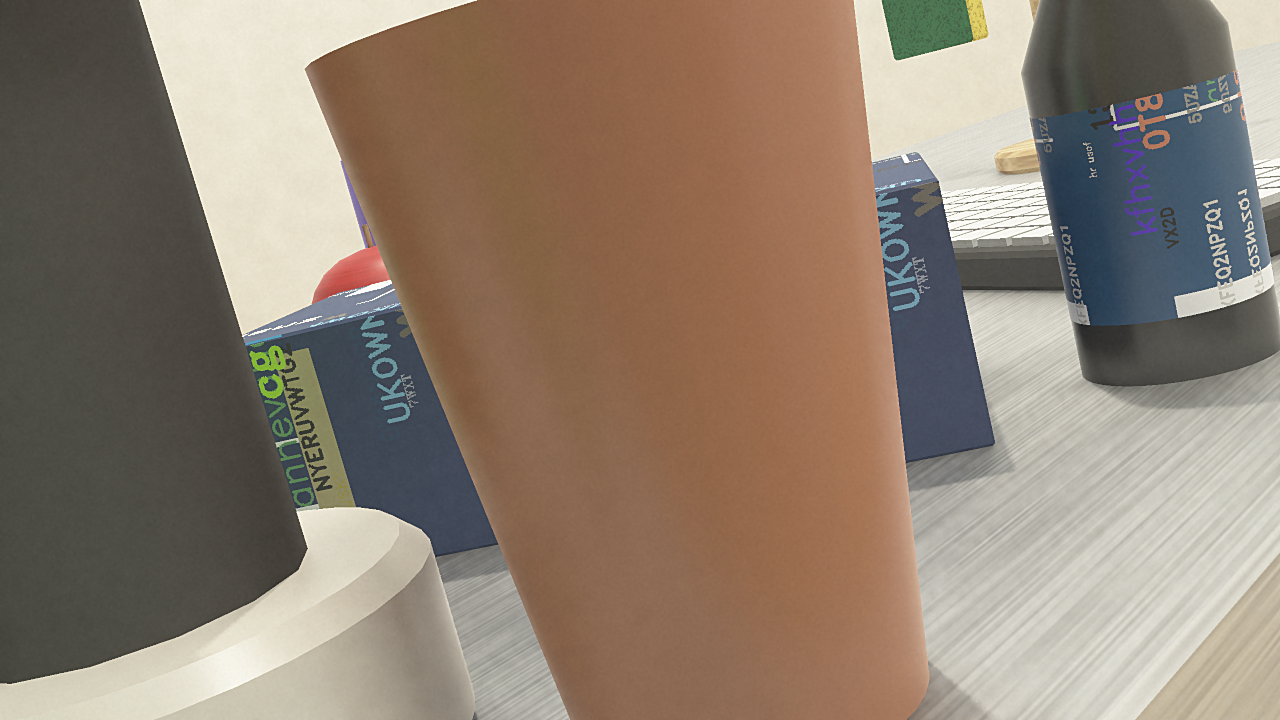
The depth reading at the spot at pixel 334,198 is 3192 millimeters.
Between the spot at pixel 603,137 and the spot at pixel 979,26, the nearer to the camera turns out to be the spot at pixel 603,137.
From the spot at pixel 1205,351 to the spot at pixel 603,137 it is 207 millimeters.
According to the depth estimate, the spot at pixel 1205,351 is 314 millimeters from the camera.
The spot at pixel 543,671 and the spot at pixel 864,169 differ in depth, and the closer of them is the spot at pixel 864,169.
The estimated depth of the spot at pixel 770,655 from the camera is 177 millimeters.
